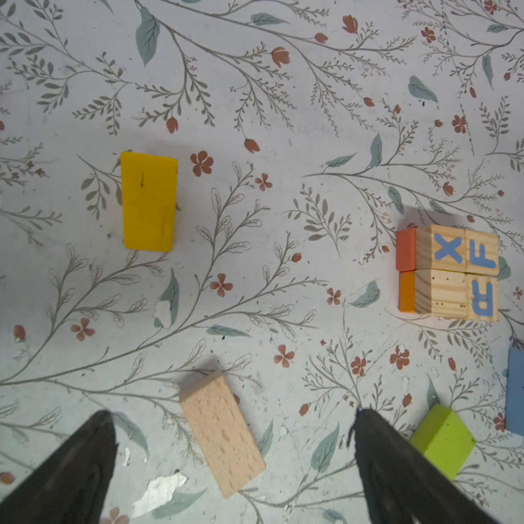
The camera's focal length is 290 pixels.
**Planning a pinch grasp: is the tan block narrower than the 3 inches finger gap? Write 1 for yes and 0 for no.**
1

